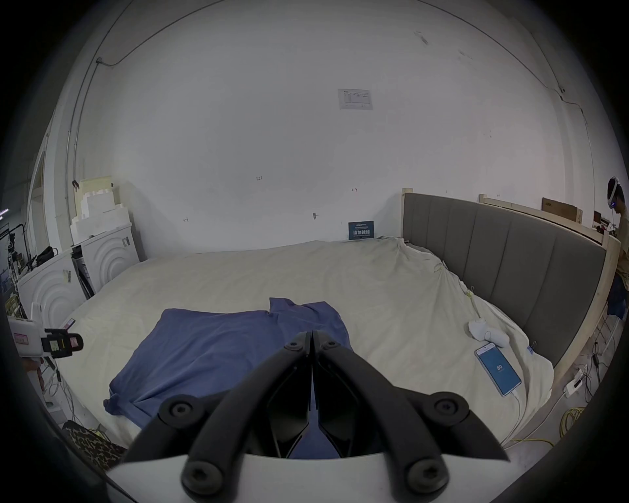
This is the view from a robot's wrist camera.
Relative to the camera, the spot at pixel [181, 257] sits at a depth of 44.2 in.
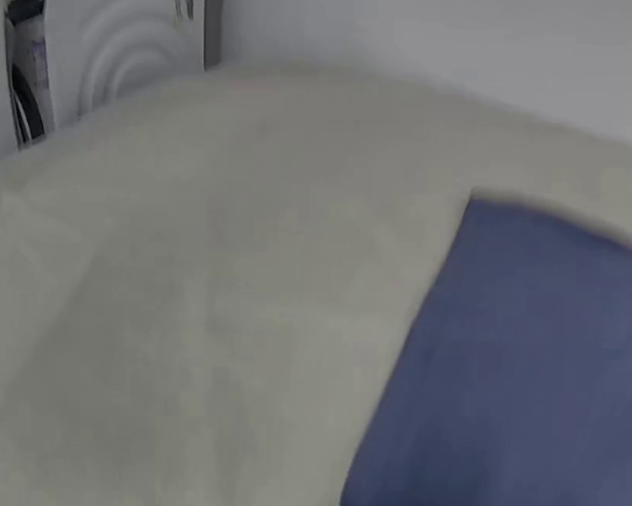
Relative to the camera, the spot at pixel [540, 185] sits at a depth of 20.3 in.
